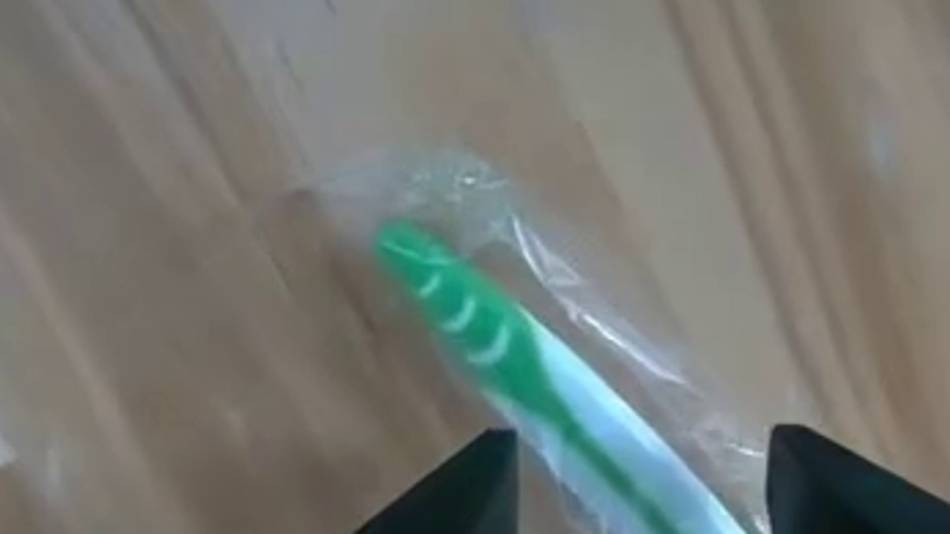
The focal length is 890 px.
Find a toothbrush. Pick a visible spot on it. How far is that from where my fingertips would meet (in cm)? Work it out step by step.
Where the fingertips would meet: pixel (660, 455), depth ≈ 10.9 cm
Toothbrush: pixel (606, 455), depth ≈ 11.6 cm
Forward = object depth - fingertip depth = 11.6 - 10.9 = 0.7 cm
Right of the fingertips ≈ -0.6 cm
Down from the fingertips ≈ 0.1 cm
Straight-line distance = sqrt(forward^2 + right^2 + down^2) = sqrt(0.7^2 + (-0.6)^2 + 0.1^2) = 0.9 cm
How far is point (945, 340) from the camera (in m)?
0.121
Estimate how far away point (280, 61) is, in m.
0.108
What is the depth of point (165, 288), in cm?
11.2
